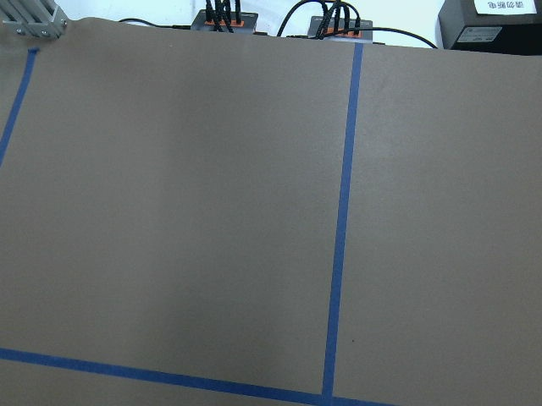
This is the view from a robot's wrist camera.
The camera depth at the point at 517,165 is 42.6 cm.
The point at 251,127 lies at roughly 45.1 cm from the camera.
In this image, the depth of the point at 253,158 is roughly 44.1 cm.
The camera depth at the point at 490,357 is 37.3 cm.
